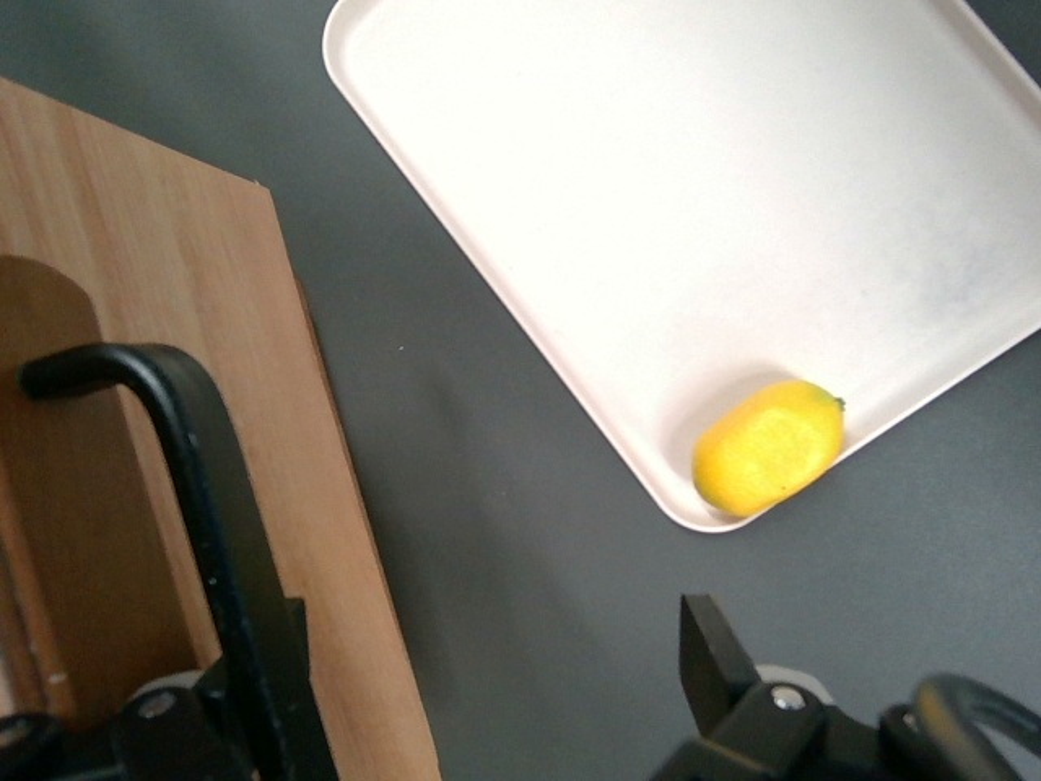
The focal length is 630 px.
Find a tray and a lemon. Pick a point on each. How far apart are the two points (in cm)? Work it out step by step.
Tray: at (718, 199), depth: about 33.9 cm
Lemon: at (775, 443), depth: about 30.2 cm
Gap in the image plane: about 13.0 cm
Depth gap = 33.9 - 30.2 = 3.7 cm
Total distance = sqrt(gap in the image plane^2 + depth gap^2) = sqrt(13.0^2 + 3.7^2) = 13.5 cm
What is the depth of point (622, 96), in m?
0.344
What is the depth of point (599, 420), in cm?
35.7
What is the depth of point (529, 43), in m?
0.353
